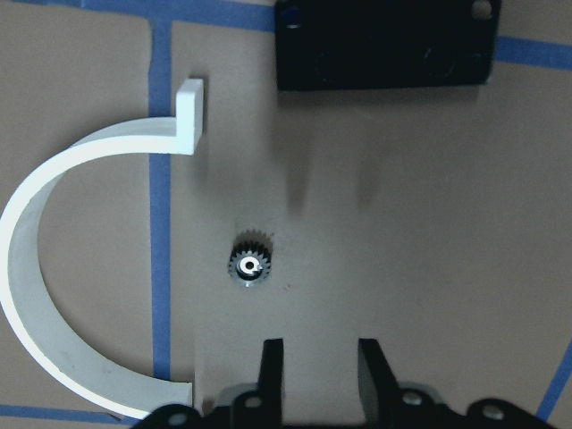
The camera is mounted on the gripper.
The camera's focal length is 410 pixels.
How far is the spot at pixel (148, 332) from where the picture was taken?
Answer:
Approximately 23.6 cm.
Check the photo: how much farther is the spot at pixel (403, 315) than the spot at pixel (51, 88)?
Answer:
Approximately 5.2 cm.
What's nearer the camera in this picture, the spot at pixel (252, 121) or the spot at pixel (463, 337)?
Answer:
The spot at pixel (252, 121).
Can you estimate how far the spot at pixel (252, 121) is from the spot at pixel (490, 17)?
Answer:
Approximately 10.6 cm.
